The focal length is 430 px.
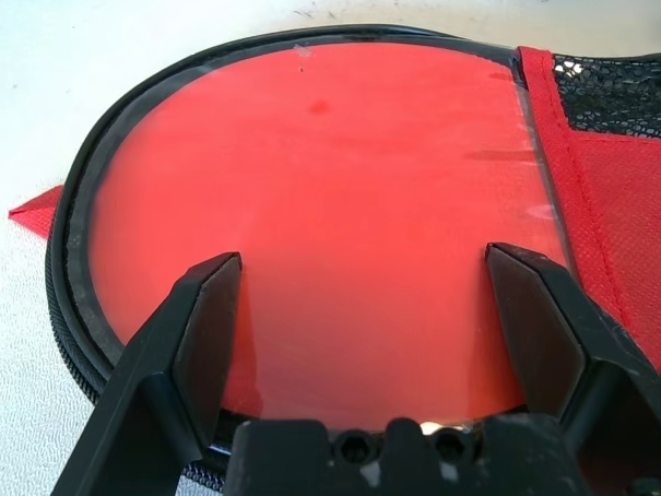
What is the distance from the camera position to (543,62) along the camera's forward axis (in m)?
0.160

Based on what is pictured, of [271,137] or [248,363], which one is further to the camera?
[271,137]

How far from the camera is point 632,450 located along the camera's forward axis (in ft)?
0.216

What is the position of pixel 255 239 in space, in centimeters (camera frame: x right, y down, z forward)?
(-2.3, -0.3, 13.3)

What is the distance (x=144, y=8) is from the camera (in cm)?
21.9

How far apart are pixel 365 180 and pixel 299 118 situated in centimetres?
3.9

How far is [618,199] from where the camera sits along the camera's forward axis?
0.128 m

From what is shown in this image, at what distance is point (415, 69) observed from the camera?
0.169 metres

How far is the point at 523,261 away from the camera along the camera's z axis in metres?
0.098

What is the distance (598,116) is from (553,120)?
0.62 inches

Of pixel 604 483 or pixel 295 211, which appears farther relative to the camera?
pixel 295 211

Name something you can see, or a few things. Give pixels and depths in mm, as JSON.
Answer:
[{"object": "ping-pong paddle", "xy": [333, 203], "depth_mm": 138}]

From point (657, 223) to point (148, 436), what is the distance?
14.1cm

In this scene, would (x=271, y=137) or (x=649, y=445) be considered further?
(x=271, y=137)

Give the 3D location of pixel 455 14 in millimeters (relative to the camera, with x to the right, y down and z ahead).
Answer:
(63, -118, 216)

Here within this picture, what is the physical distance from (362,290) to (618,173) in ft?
0.291

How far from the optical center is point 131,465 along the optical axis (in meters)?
0.068

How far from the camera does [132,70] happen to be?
0.194 metres
